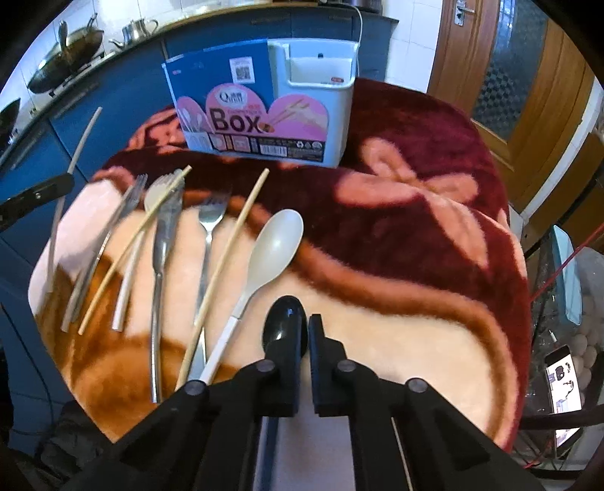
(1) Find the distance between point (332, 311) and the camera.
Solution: 0.135m
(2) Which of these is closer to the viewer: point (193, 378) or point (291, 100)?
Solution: Point (193, 378)
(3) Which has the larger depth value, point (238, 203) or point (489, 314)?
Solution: Point (238, 203)
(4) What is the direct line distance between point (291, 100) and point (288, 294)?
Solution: 0.148m
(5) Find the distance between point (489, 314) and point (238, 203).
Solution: 0.214m
